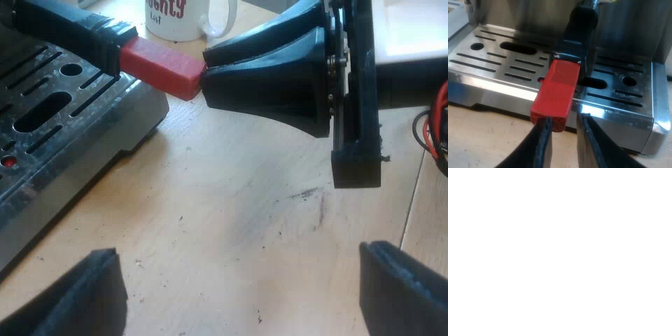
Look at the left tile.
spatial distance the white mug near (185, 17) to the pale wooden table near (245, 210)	0.274 metres
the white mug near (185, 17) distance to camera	0.519 metres
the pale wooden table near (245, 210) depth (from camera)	0.376 metres
